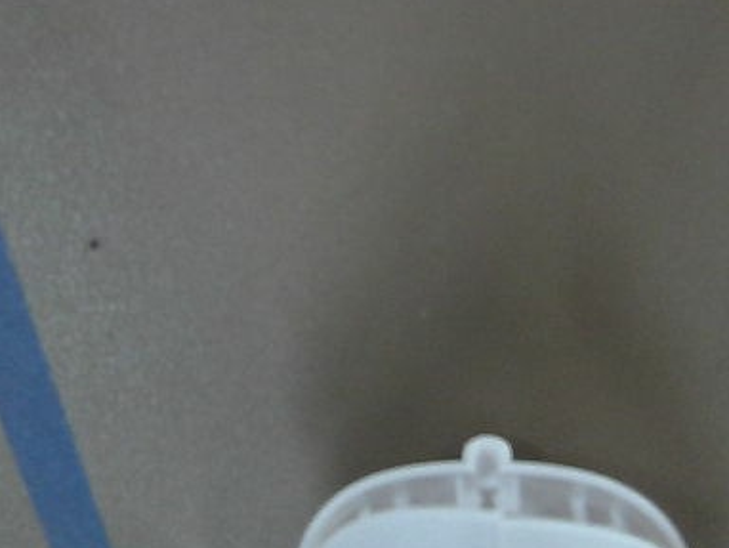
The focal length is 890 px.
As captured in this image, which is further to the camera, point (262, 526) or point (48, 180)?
point (262, 526)

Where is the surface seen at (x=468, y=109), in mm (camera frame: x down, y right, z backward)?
(-20, 12, -105)

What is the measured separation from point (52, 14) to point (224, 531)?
0.08 m

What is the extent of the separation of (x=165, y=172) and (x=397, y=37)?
0.04 metres

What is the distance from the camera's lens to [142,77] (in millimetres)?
108

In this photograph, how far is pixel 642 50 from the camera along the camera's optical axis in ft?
0.32

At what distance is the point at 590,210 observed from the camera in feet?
0.36

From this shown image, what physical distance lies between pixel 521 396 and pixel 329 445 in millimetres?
30

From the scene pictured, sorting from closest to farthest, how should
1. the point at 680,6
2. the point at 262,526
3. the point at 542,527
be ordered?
the point at 680,6 → the point at 542,527 → the point at 262,526

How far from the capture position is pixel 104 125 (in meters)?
0.11

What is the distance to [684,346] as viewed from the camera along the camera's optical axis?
0.382 feet

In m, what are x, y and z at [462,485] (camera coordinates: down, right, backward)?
(0.029, 0.014, -0.122)

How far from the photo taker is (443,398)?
12.6 centimetres

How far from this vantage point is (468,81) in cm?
10.3

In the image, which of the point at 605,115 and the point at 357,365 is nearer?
the point at 605,115

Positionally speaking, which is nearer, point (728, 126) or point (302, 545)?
point (728, 126)

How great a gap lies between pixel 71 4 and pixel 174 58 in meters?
0.01

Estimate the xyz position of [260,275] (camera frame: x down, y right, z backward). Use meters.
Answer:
(0.000, -0.014, -0.120)

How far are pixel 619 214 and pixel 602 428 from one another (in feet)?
0.11

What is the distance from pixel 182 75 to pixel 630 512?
84mm

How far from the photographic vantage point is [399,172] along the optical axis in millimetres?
110

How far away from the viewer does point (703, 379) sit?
11.9 centimetres

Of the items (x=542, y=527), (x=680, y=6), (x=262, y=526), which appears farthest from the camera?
(x=262, y=526)
